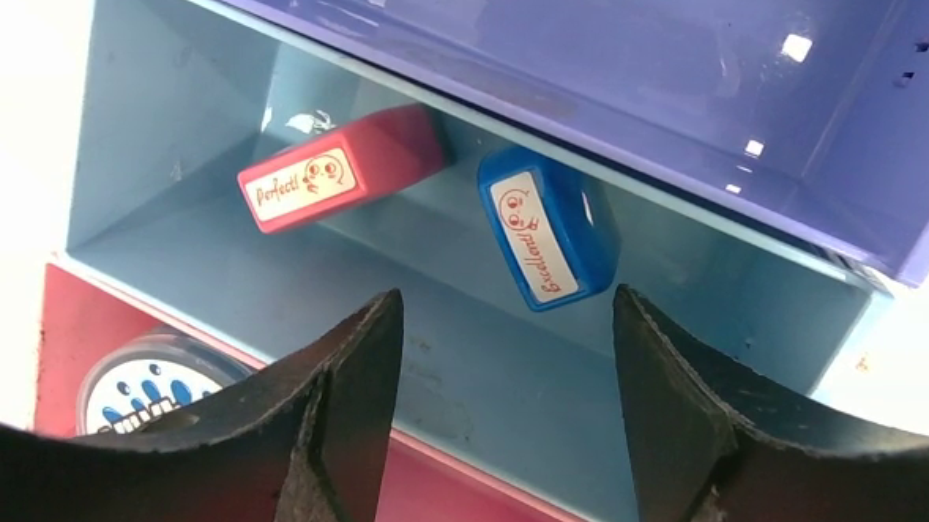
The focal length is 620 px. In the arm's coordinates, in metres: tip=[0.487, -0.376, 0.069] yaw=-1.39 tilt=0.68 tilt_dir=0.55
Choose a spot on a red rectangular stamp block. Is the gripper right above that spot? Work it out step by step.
Red rectangular stamp block: pixel (339, 167)
Where the gripper would land: (507, 301)
Error right in the picture ≈ -0.038 m
Error up in the picture ≈ 0.032 m
Picture right, in the arm's axes = (cos(yaw), sin(yaw)) = (cos(-1.39), sin(-1.39)) = (0.180, -0.984)
Picture up, in the arm's axes = (-sin(yaw), cos(yaw)) = (0.984, 0.180)
Move = error right × picture right + error up × picture up = -0.038 × (0.180, -0.984) + 0.032 × (0.984, 0.180) = (0.025, 0.043) m
Target = tip + move = (0.487, -0.376) + (0.025, 0.043) = (0.512, -0.333) m
Distance to move = √(0.025² + 0.043²) = 0.050 m
Lined up (within 0.02 m)? 0.050 ≥ 0.02, so no
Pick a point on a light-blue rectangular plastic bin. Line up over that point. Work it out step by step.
Light-blue rectangular plastic bin: pixel (190, 128)
Where the gripper would land: (507, 301)
Error right in the picture ≈ -0.095 m
Error up in the picture ≈ 0.039 m
Picture right, in the arm's axes = (cos(yaw), sin(yaw)) = (cos(-1.39), sin(-1.39)) = (0.180, -0.984)
Picture up, in the arm's axes = (-sin(yaw), cos(yaw)) = (0.984, 0.180)
Move = error right × picture right + error up × picture up = -0.095 × (0.180, -0.984) + 0.039 × (0.984, 0.180) = (0.021, 0.100) m
Target = tip + move = (0.487, -0.376) + (0.021, 0.100) = (0.508, -0.276) m
Distance to move = √(0.021² + 0.100²) = 0.102 m
Lined up to begin with (within 0.02 m)? 0.102 ≥ 0.02, so no
